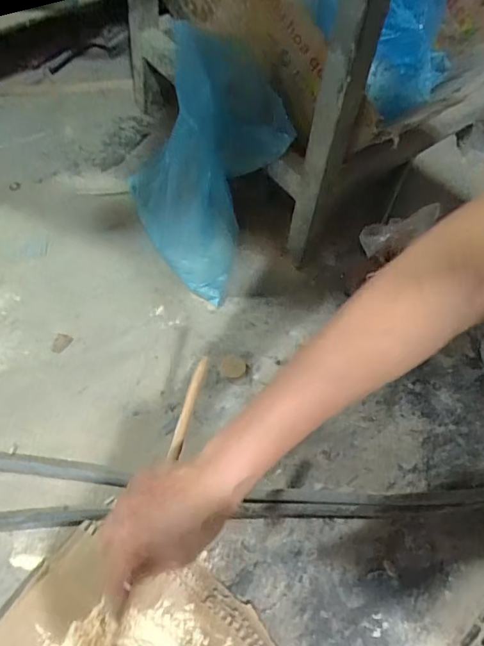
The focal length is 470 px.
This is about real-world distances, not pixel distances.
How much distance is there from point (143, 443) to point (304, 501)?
178mm

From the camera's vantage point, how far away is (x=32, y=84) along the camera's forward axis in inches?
28.68

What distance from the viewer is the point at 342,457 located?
50.4 cm

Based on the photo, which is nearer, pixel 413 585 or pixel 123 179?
pixel 413 585

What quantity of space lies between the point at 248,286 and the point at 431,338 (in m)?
0.306

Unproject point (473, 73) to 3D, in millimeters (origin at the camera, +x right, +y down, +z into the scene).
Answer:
(292, -314, 591)

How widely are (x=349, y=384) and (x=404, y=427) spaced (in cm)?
24.8

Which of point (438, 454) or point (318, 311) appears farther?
point (318, 311)

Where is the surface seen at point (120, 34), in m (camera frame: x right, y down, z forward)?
(-0.182, -0.430, 0.700)

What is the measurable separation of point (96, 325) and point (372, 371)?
35.7 centimetres

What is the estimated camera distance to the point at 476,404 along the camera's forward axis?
54.5 centimetres

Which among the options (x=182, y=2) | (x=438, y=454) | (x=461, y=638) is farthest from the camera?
(x=182, y=2)

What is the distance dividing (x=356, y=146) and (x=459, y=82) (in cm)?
21.0

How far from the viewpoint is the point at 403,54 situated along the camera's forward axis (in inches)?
23.43

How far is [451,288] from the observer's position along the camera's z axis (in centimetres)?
29.3

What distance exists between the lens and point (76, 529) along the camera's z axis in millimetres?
448

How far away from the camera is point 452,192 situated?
764mm

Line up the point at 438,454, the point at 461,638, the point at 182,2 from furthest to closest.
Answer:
the point at 182,2, the point at 438,454, the point at 461,638

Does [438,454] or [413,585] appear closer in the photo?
[413,585]

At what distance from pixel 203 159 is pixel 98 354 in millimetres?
249

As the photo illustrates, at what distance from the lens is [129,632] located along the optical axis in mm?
405

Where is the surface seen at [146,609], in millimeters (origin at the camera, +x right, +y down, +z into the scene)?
(-85, 255, 418)

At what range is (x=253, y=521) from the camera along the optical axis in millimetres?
467
